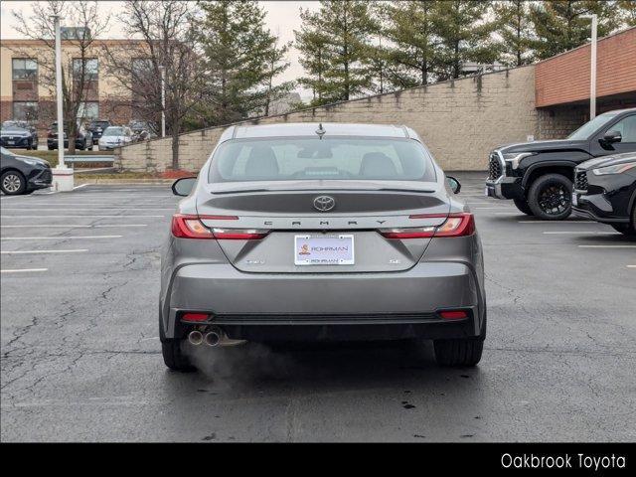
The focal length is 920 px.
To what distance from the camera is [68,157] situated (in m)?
42.3

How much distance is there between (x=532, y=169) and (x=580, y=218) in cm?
149

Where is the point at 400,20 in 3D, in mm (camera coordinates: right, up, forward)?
(4908, 12902, 54188)

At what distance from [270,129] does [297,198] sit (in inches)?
57.9

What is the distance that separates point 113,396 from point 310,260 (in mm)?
1385

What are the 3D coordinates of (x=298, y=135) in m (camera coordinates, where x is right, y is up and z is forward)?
(-0.13, 0.69, 6.14)

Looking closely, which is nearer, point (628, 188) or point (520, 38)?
point (628, 188)

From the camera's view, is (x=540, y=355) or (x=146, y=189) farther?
(x=146, y=189)

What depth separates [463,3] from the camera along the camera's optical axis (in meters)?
55.0

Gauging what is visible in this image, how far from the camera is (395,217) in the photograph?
506 cm

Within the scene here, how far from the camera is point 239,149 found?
6012 mm

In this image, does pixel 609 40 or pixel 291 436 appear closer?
pixel 291 436

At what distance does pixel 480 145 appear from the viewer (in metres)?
42.2

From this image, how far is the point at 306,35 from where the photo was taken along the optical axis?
57188mm

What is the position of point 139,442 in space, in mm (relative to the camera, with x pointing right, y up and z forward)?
(-850, -973, 4363)

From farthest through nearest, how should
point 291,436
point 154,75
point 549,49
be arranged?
point 549,49 → point 154,75 → point 291,436

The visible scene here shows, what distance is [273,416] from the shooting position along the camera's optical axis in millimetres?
4785

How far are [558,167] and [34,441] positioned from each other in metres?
13.9

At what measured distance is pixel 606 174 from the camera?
42.7ft

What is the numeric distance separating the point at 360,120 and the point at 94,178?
548 inches

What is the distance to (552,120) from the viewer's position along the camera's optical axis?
41.8 m

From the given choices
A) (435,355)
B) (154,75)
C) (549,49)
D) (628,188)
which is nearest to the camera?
(435,355)

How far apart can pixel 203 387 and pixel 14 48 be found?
77297 mm
